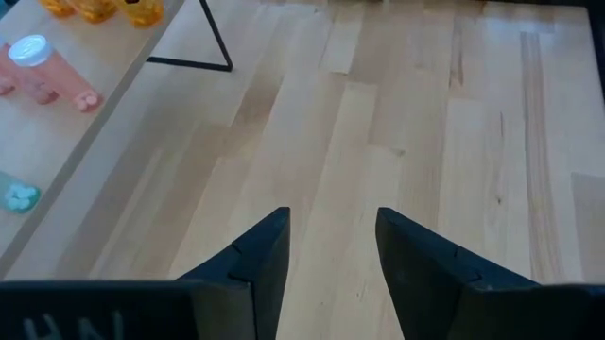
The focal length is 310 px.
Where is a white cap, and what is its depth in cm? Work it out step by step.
Position in the image: (30, 51)
Edge pixels: (15, 62), (46, 41)
Apparent size = sqrt((46 - 15)^2 + (62 - 41)^2) = 37 px
Real size ≈ 2.5 cm
Distance from the camera = focal length * real size / apparent size = 310 * 2.5 / 37 = 20.9 cm
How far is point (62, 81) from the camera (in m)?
0.245
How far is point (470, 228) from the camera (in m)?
0.336
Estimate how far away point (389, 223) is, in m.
0.091
